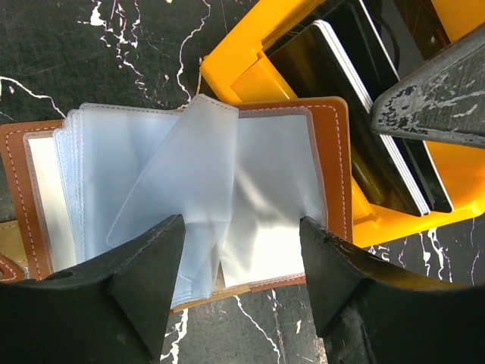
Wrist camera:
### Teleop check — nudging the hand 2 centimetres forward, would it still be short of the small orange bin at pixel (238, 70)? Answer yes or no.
Yes

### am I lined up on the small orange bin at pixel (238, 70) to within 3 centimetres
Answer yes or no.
No

